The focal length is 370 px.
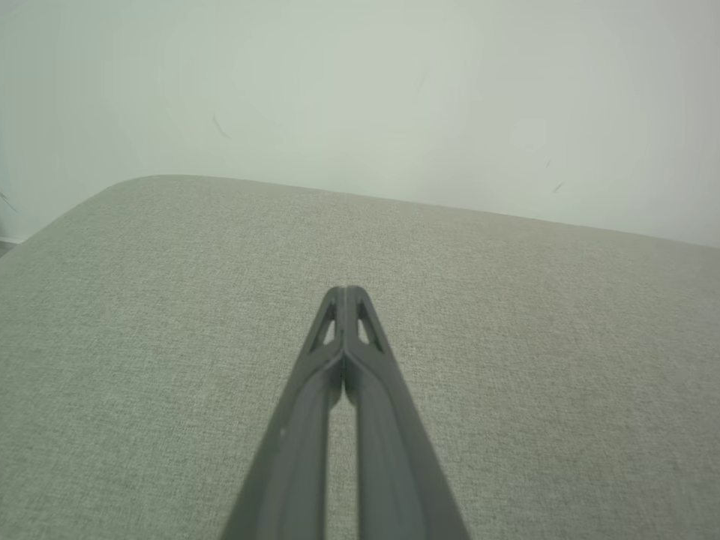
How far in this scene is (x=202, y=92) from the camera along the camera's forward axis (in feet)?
1.723

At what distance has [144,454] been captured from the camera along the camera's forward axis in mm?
168

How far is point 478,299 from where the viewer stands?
0.283 m

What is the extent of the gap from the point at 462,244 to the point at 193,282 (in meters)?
0.239

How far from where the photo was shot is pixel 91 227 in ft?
1.039

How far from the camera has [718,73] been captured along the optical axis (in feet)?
1.674

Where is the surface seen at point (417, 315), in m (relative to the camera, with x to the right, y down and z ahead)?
(0.039, 0.032, 0.260)

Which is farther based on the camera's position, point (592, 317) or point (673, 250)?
point (673, 250)

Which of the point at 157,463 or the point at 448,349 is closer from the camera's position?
the point at 157,463

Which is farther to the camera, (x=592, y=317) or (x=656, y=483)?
(x=592, y=317)

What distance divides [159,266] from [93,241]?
8.1 centimetres

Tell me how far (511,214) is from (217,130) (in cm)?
50.0

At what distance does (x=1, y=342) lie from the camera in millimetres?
204

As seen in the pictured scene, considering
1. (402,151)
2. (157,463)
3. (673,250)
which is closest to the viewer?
(157,463)

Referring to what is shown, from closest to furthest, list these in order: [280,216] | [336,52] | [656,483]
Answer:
[656,483], [280,216], [336,52]

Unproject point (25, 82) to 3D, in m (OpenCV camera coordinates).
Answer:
(-0.521, -0.292, 0.509)

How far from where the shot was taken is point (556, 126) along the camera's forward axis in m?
0.554

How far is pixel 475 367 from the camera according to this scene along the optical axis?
0.755 ft

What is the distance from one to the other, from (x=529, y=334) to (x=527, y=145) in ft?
1.357

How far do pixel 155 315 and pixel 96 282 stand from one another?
0.067 meters

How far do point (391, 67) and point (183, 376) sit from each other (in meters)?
0.486

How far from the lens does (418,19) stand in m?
0.478

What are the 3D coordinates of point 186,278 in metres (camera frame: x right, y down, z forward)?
(-0.129, 0.006, 0.264)
